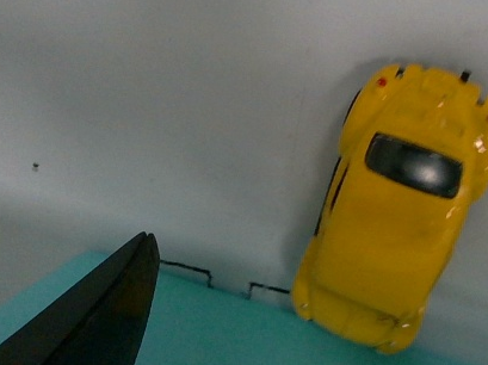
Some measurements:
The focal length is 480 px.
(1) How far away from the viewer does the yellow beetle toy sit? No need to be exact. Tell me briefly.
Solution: 12 cm or so.
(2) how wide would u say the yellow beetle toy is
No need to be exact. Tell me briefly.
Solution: Best guess: 4 cm.
